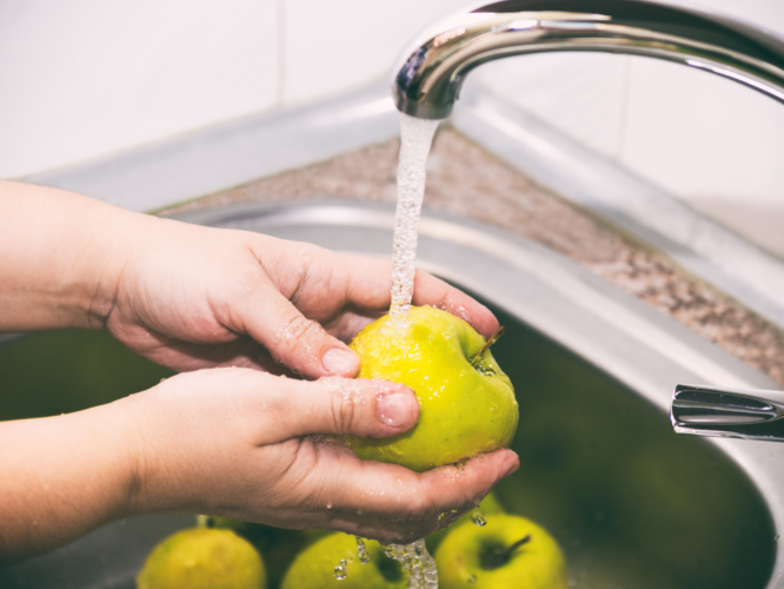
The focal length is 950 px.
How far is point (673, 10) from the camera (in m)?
0.286
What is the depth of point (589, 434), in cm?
46.9
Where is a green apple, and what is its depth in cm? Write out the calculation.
Pixel: (439, 389)
Endpoints: (387, 315), (477, 454)
Apparent size = sqrt((477 - 387)**2 + (454 - 315)**2) = 166 px
True size ~ 6.6 cm
Depth = focal length * true size / apparent size = 950 * 6.6 / 166 = 37.8 cm
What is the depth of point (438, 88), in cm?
29.3
